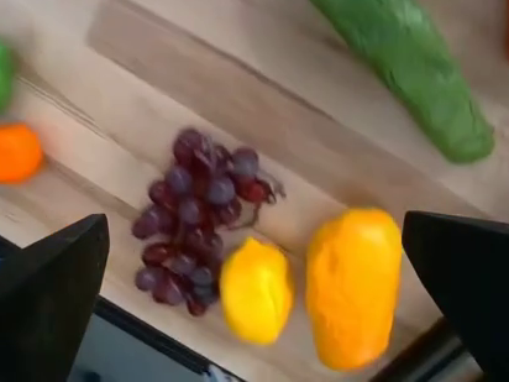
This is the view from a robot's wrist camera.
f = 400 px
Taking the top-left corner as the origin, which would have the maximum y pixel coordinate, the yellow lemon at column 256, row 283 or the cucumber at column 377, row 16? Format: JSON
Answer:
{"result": "the yellow lemon"}
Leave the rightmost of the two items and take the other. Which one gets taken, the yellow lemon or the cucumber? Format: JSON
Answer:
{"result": "the yellow lemon"}
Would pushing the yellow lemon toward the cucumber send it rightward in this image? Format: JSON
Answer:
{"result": "yes"}
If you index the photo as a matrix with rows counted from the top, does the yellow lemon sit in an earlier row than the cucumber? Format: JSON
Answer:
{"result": "no"}
